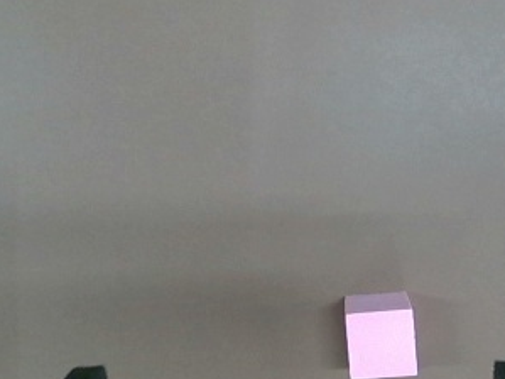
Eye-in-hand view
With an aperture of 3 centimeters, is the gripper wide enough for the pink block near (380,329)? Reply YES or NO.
NO

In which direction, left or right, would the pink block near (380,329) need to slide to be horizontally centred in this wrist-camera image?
left

